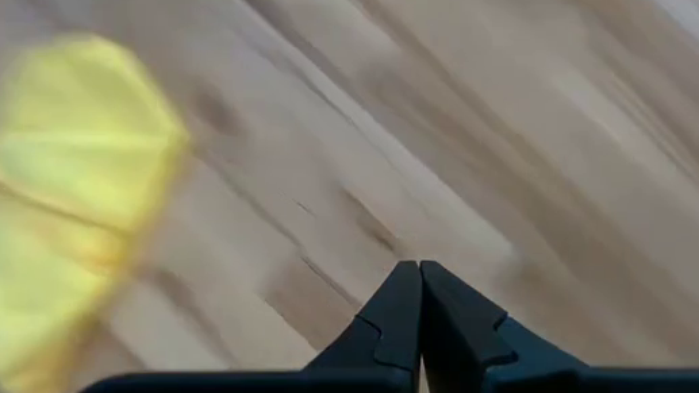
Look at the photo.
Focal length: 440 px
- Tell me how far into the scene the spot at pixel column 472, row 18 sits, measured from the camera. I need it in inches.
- 10.6in, roughly.
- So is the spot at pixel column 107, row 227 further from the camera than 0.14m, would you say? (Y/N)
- Y.
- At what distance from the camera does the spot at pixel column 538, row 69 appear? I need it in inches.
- That's 10.3in.
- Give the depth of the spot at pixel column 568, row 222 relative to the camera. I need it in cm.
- Roughly 25.5cm from the viewpoint.
